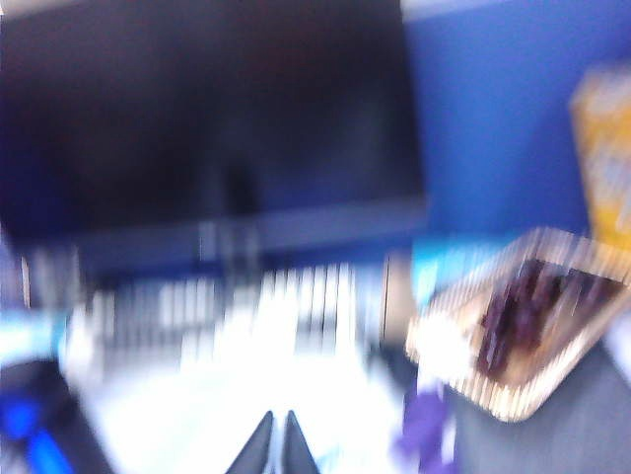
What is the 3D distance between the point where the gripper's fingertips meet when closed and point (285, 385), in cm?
51.8

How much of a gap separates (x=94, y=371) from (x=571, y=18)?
81.0 cm

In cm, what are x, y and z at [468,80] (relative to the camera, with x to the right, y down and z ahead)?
(20.5, -21.5, 62.5)

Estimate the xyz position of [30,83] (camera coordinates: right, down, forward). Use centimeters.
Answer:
(-37.1, -19.4, 57.3)

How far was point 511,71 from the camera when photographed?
2.014 feet

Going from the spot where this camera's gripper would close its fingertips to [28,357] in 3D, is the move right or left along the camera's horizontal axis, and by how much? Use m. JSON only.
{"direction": "left", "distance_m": 0.231}

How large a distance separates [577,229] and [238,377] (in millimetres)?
555

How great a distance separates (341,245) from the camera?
2.488 ft

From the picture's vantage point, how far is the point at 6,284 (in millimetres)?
731

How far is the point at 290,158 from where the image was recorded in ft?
1.861

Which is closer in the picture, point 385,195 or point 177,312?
point 385,195

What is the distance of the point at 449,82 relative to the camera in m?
0.629

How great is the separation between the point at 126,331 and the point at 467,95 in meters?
0.618

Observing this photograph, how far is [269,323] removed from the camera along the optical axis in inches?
25.64

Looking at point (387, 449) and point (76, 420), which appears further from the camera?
point (387, 449)

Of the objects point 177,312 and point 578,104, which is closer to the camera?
point 578,104

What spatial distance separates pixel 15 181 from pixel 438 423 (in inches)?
24.86

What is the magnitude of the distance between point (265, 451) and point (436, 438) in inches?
15.49

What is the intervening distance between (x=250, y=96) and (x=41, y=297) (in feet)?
1.665

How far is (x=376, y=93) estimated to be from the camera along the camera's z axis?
525mm

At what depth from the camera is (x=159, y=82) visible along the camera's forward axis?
0.551m

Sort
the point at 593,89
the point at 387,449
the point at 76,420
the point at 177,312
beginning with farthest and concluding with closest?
the point at 177,312 > the point at 593,89 > the point at 387,449 > the point at 76,420

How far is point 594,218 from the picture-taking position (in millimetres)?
660

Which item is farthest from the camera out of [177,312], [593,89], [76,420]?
[177,312]

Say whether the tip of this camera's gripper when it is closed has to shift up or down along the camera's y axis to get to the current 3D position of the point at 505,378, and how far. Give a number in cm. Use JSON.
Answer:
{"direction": "down", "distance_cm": 8.9}

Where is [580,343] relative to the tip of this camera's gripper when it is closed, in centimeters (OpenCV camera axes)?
(24.3, 6.0, 31.1)

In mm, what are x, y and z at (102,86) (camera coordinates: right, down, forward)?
(-273, -186, 562)
